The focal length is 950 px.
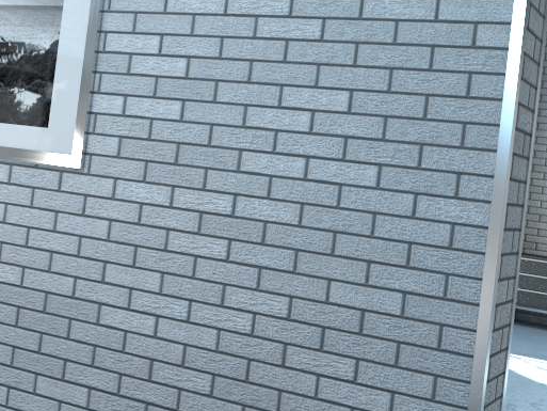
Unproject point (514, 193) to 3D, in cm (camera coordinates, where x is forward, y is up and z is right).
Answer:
(277, 4, 70)

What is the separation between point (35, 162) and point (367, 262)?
1291mm

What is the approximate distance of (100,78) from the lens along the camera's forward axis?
327 centimetres

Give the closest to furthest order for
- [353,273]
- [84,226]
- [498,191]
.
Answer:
[498,191], [353,273], [84,226]

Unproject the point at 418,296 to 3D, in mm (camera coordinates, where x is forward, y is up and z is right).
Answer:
(2748, -258, 415)

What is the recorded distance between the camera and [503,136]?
8.68 feet

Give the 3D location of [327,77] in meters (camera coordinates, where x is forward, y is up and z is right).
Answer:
(2.89, 0.39, 0.17)

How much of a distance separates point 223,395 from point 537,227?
733 cm

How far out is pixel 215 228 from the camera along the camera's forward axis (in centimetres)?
305

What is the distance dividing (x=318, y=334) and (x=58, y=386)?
1.01 meters

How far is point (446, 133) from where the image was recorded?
2.72 metres

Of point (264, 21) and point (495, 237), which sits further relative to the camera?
point (264, 21)

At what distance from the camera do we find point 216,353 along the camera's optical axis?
3.03 m

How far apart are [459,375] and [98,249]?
129cm

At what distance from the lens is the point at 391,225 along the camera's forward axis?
2789mm

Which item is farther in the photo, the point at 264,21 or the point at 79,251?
the point at 79,251

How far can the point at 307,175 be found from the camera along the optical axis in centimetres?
291

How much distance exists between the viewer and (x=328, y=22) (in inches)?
114

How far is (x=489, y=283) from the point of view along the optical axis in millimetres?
2655

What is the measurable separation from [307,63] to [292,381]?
97 cm

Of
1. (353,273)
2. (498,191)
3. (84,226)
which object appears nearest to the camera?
(498,191)

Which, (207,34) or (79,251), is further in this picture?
(79,251)

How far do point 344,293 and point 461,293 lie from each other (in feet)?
1.15
